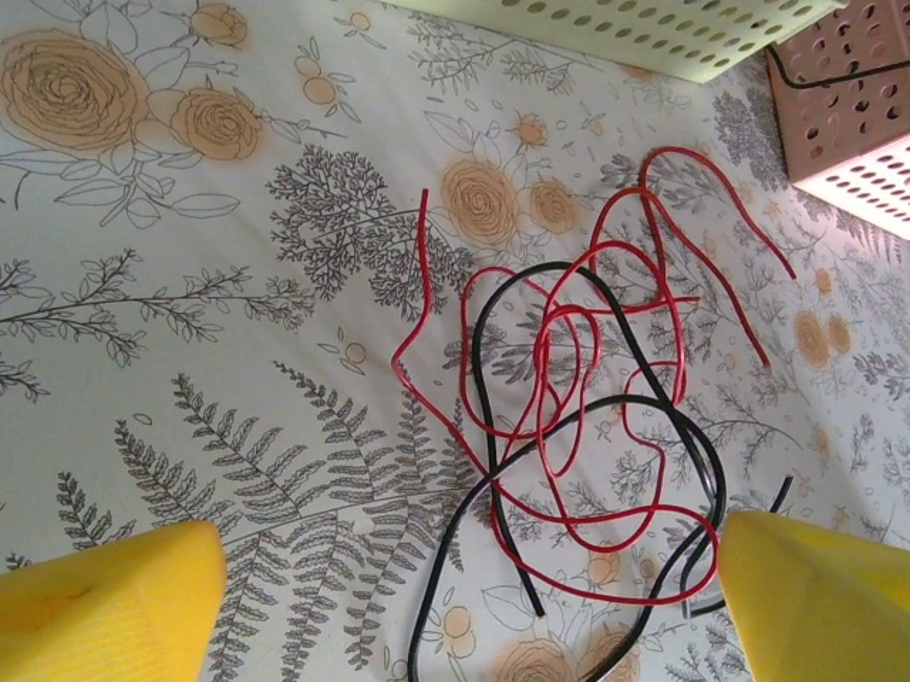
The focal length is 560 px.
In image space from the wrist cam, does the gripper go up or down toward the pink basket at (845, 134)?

up

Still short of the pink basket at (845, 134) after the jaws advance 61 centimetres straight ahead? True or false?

false

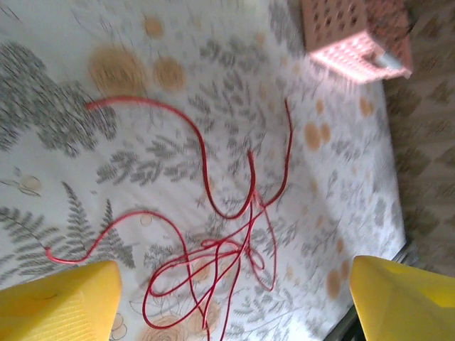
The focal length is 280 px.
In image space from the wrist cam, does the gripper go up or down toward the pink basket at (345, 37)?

up

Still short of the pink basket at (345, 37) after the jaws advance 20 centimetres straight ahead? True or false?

true

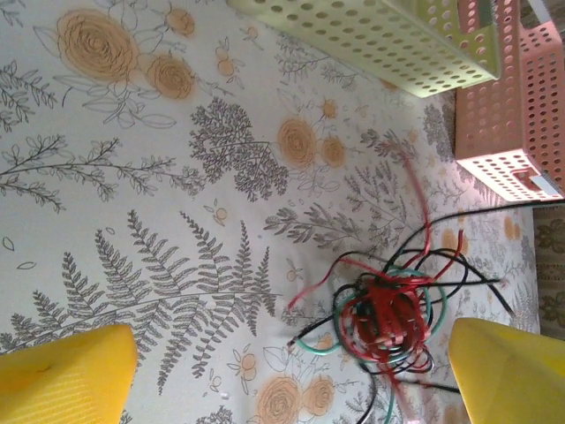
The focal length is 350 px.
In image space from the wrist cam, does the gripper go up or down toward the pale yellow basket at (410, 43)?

up

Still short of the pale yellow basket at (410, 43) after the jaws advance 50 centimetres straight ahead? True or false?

false

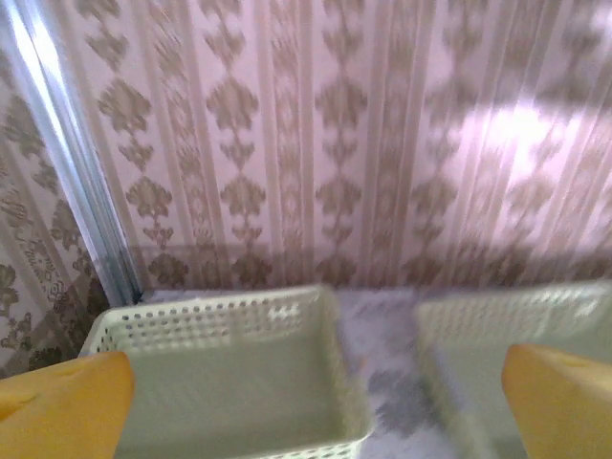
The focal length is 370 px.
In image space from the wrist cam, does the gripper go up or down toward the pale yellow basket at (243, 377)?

down

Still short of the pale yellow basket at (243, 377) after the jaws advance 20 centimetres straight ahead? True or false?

true

